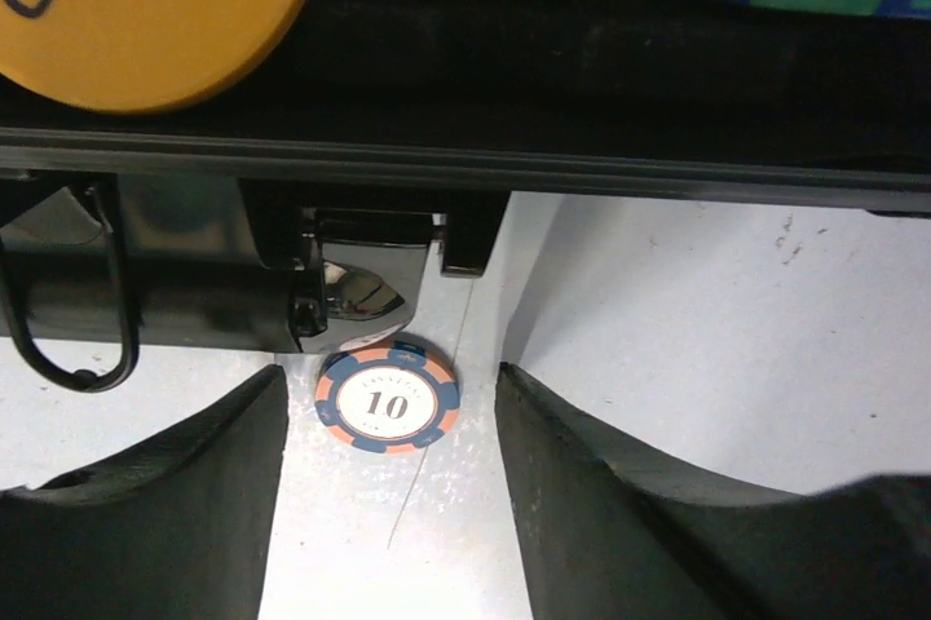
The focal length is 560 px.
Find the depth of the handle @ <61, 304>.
4.5 in
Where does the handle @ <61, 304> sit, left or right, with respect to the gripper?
Left
